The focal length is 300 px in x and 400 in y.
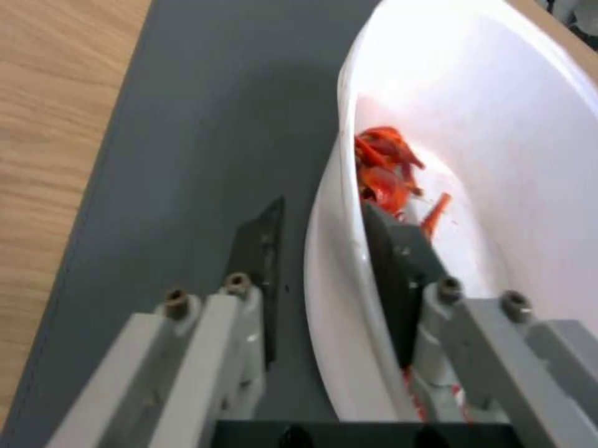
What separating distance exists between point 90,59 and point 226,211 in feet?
0.374

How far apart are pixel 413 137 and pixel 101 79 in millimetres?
217

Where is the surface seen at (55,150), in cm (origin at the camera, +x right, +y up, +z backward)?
(-13.7, 3.1, -16.8)

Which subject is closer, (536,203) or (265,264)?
(265,264)

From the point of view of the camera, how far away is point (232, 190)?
20.2 centimetres

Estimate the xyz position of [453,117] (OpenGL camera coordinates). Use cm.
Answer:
(11.4, 5.9, -22.1)

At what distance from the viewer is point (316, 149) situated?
0.797 feet

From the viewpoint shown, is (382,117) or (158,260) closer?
(158,260)

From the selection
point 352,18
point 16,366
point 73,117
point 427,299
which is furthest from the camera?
point 352,18

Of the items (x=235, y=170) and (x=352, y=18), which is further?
(x=352, y=18)

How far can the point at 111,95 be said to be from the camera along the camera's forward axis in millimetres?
190

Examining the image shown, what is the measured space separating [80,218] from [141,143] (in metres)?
0.048

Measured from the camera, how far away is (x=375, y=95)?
19.9cm

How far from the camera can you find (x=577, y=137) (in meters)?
0.188

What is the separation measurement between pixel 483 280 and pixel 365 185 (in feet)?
0.365

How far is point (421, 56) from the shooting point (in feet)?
0.636

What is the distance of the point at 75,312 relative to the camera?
5.83 inches

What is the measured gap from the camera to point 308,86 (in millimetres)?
261

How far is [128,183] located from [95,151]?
0.024 m

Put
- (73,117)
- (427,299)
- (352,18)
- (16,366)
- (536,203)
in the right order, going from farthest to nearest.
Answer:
(352,18) → (536,203) → (73,117) → (16,366) → (427,299)

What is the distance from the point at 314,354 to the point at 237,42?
189mm

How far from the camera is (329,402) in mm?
186

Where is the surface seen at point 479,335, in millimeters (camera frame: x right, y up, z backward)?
(43, -20, -72)
